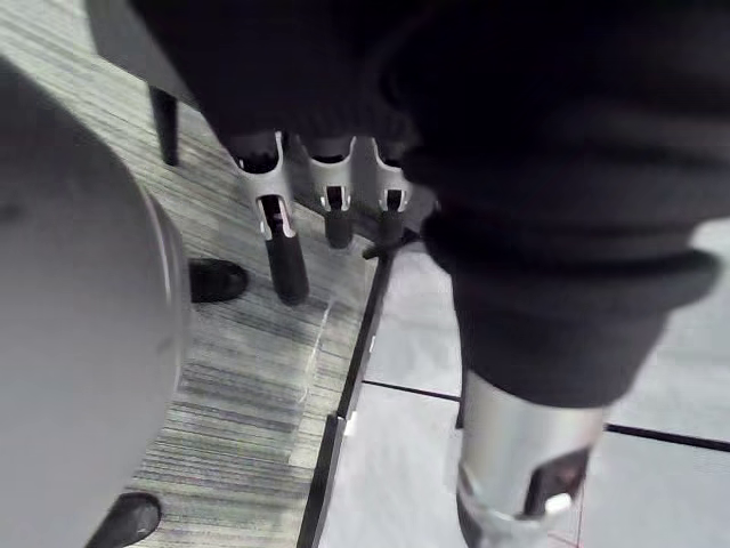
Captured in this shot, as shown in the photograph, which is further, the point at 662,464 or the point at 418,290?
the point at 418,290

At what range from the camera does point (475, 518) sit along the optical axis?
3.89 inches

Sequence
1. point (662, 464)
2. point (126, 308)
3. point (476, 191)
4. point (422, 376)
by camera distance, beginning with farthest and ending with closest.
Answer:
point (422, 376)
point (662, 464)
point (126, 308)
point (476, 191)

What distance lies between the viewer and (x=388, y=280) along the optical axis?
2.411 ft

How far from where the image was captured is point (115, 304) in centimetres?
11.1

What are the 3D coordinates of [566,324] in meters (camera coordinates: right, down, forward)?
(0.035, 0.007, 0.063)

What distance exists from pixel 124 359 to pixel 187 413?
503mm

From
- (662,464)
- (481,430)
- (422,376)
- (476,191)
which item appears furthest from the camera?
(422,376)

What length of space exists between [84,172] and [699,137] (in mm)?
144

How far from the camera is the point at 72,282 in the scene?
3.91 inches

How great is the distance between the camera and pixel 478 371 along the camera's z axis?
82 millimetres

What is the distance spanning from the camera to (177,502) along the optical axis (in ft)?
1.713

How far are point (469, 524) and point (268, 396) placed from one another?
551 millimetres

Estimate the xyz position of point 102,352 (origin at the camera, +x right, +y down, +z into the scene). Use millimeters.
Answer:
(-84, 20, 108)

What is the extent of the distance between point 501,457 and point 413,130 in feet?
0.257

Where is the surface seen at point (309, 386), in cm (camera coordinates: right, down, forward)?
(-11.8, 18.1, 63.4)

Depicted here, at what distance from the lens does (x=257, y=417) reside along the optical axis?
1.925 feet

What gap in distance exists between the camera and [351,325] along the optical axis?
691 mm

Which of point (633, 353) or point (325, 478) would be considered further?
point (325, 478)

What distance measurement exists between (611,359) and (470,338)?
0.028 meters

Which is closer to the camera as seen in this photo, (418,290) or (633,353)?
(633,353)

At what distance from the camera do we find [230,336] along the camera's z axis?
1.901 ft

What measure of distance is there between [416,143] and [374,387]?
611 mm
